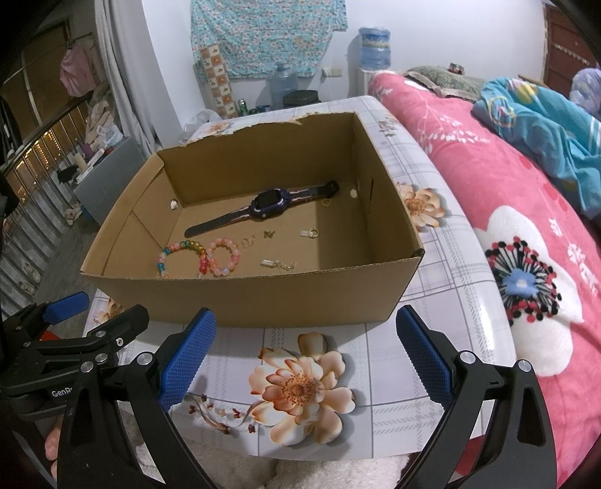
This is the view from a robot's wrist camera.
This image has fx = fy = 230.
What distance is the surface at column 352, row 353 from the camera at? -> approx. 0.191 m
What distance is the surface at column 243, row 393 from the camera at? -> approx. 0.177 m
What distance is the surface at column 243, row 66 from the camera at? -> approx. 1.504 m
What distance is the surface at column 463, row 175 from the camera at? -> approx. 0.282 m
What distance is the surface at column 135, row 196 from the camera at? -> approx. 0.234 m
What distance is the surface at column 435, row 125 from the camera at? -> approx. 0.371 m
